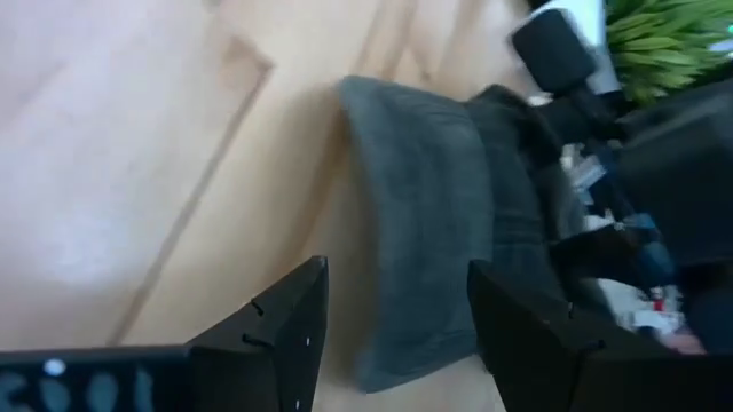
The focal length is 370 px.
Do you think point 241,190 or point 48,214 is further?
point 241,190

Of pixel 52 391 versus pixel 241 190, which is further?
pixel 241 190

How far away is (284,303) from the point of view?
0.074 m

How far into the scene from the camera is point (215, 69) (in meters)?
0.154

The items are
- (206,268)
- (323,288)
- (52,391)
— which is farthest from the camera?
(206,268)

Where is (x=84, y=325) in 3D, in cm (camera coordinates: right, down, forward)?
(-8.8, 3.6, 11.3)

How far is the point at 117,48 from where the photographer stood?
0.418ft

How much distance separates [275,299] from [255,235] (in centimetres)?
9.0

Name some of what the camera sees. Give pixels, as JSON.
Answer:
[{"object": "dark grey cap", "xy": [424, 206]}, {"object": "small green plant", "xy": [663, 33]}]

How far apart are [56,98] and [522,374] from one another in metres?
0.152

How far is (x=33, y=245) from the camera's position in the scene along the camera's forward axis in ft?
0.352

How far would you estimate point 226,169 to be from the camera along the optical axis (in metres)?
0.154

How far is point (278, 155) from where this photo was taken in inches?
6.82

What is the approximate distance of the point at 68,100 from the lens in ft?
0.381

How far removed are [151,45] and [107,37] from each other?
14mm

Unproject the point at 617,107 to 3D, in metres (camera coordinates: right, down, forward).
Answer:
(0.125, -0.052, 0.185)

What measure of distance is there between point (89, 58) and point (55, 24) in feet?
0.039

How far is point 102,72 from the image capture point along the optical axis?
0.123 metres
